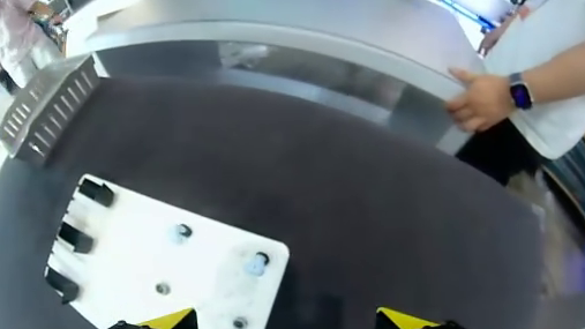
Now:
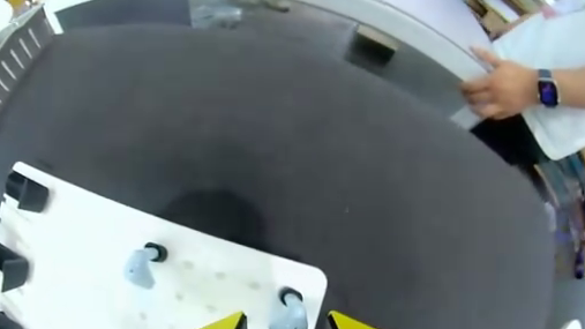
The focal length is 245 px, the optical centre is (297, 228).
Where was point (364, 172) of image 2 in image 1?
[325, 184]
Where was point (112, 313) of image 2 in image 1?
[151, 268]
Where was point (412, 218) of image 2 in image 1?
[362, 215]
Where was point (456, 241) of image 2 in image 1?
[406, 234]
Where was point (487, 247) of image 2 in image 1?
[443, 242]
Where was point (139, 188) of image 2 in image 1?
[178, 193]
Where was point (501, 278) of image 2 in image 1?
[462, 270]
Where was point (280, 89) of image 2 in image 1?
[272, 130]
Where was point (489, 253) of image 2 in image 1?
[446, 247]
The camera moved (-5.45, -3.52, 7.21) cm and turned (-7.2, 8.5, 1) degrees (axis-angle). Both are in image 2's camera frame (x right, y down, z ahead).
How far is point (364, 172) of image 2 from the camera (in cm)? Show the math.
Match in image 1: (325, 184)
Lens distortion: small
With the camera's turn undone = (325, 184) rotated by (7.2, -8.5, -1) degrees = (288, 151)
Shift in x = 288 - 364 = -76 px
Pixels from centre = 288 - 297 = -9 px
Depth = (focal length * move right - pixels from centre * move ahead) / shift = (245 * (-5.45) - (-9) * 7.21) / (-76) = (-1335.25 - (-64.89)) / (-76) = -1270.36 / (-76) = 16.7 cm
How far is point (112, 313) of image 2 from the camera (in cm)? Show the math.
Match in image 1: (151, 268)
Lens distortion: too large to triangulate
Depth by eye ≈ 11.2 cm
